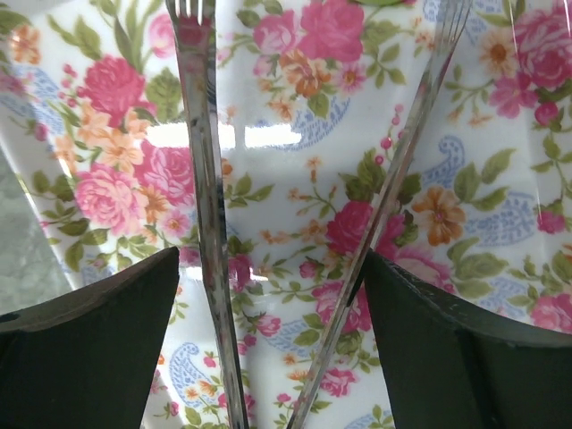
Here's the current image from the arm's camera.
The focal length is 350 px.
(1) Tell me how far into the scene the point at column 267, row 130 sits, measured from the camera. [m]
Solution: 0.144 m
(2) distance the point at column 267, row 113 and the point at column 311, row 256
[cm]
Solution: 6.4 cm
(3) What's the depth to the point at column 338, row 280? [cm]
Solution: 15.8 cm
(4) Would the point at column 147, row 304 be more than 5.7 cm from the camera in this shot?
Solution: yes
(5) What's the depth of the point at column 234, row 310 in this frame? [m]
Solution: 0.168 m
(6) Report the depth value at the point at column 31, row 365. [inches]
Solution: 2.5 in
